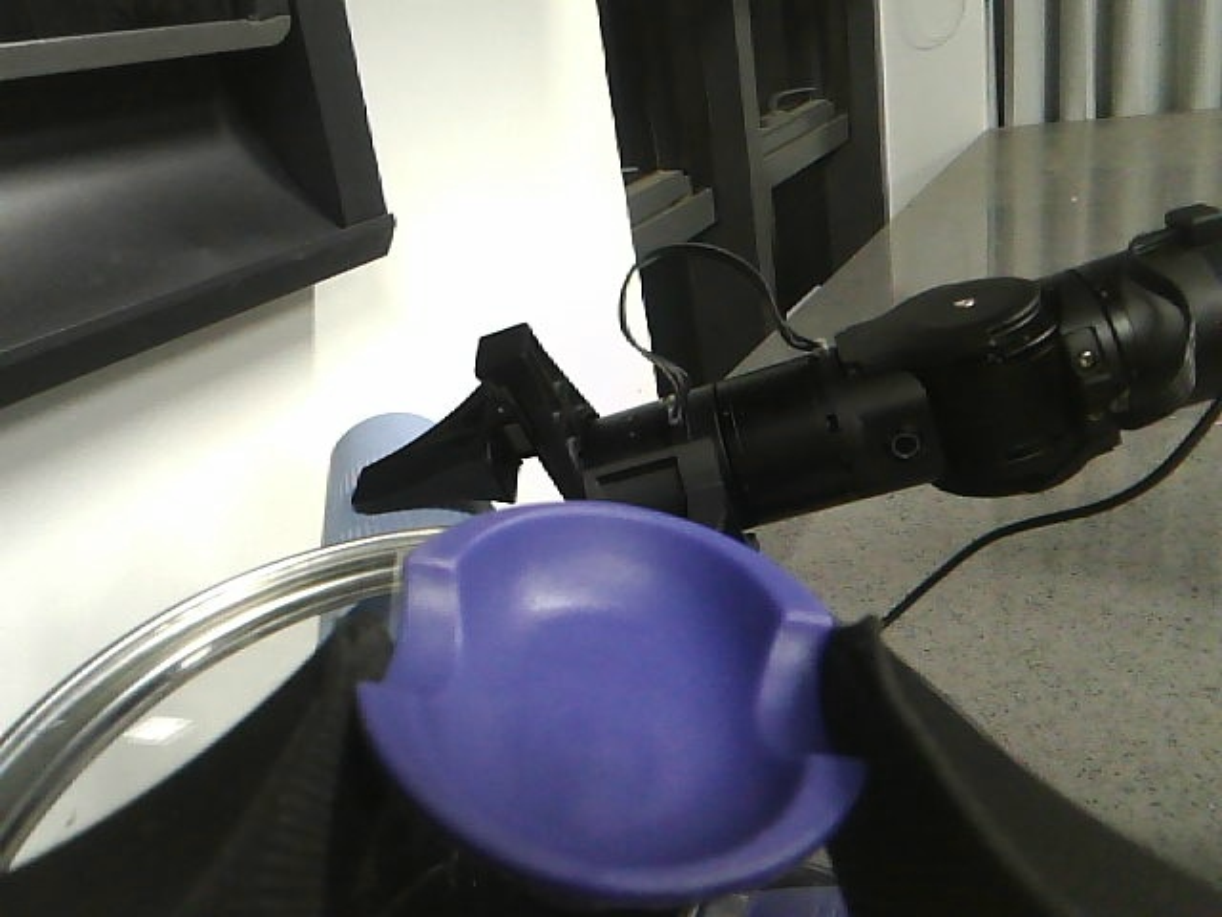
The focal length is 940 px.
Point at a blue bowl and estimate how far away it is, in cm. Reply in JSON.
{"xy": [596, 698], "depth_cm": 11.4}
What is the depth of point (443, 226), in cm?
67.7
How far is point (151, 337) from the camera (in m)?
0.43
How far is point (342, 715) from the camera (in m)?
0.10
